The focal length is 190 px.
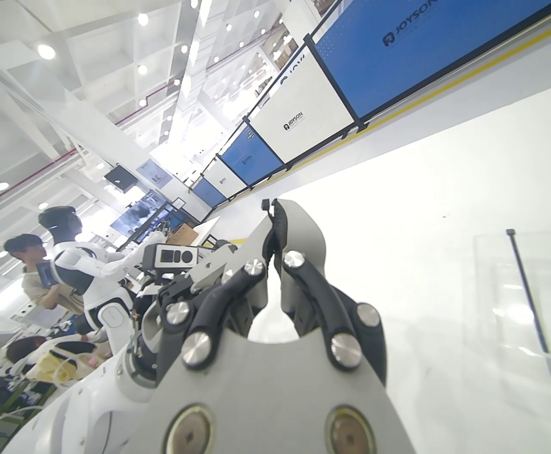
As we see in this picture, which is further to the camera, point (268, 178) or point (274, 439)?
point (268, 178)

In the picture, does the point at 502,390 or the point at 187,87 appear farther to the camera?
the point at 187,87

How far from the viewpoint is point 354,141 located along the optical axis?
7.275 feet

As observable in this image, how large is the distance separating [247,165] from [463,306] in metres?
3.58

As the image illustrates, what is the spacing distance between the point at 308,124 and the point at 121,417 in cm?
267.6

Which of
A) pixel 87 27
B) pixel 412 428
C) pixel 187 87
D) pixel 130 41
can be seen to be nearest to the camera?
pixel 412 428

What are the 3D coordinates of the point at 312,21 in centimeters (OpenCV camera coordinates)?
(52.6, -405.1, 402.5)

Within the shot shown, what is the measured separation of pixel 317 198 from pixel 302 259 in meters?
0.47

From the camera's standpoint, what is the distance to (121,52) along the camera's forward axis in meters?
3.50

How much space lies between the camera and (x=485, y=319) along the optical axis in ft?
0.56

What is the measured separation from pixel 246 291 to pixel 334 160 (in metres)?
2.34

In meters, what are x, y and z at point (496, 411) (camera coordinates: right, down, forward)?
(0.150, 0.141, 0.134)

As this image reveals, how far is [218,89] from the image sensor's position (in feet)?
17.14

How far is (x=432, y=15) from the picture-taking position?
4.689ft

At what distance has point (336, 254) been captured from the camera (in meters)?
0.35

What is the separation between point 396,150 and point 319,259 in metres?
0.45

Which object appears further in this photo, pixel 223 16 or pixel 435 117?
pixel 223 16

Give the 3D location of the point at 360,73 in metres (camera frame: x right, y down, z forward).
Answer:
(0.706, -1.363, 1.856)

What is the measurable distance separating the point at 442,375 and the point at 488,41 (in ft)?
7.75

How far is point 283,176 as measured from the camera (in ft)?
10.28

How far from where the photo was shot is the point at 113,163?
130.82 inches

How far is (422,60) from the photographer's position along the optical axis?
5.390ft

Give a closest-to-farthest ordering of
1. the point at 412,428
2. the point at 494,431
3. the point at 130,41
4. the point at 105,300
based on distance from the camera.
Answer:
the point at 494,431 < the point at 412,428 < the point at 105,300 < the point at 130,41
